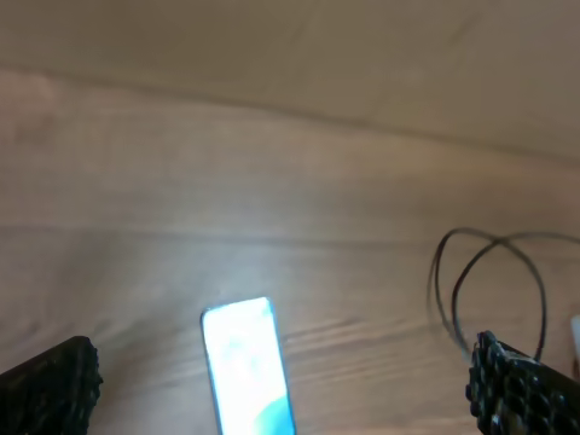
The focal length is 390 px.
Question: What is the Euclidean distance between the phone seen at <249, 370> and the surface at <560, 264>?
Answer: It comes to 50.4 cm.

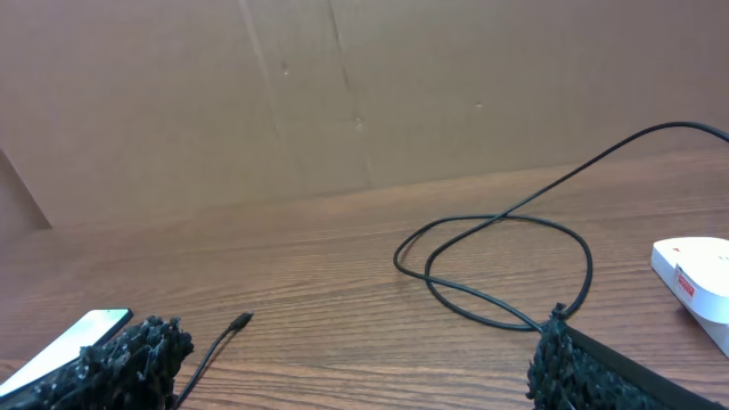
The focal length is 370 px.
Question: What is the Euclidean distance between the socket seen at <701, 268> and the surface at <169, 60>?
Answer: It comes to 75.4 cm.

